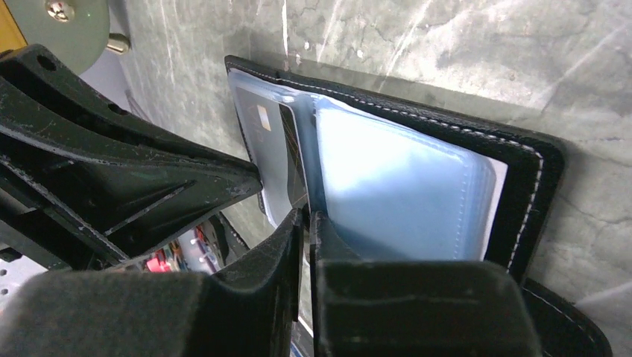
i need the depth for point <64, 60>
around 343mm
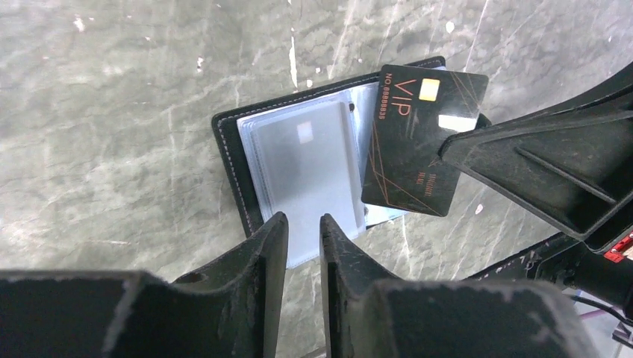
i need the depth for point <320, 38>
around 177mm
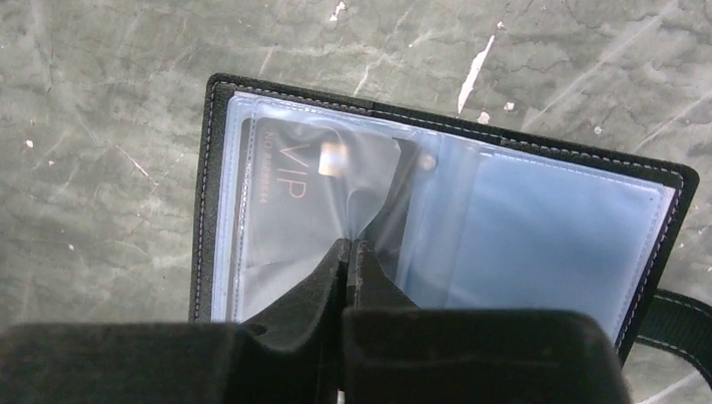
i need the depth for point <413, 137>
around 143mm
